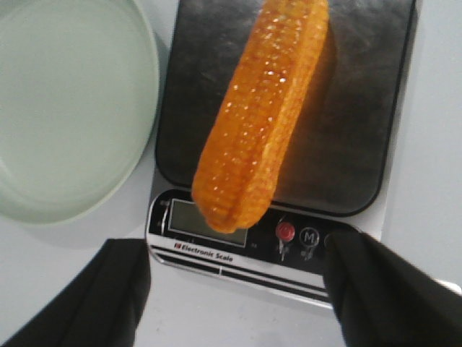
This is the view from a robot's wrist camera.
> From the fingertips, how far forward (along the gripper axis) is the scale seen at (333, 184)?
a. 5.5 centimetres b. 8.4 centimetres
b.
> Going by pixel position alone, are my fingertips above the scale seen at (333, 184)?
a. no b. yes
a.
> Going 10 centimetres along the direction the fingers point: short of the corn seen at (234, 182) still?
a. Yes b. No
b.
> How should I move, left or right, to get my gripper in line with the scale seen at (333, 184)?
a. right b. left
a.
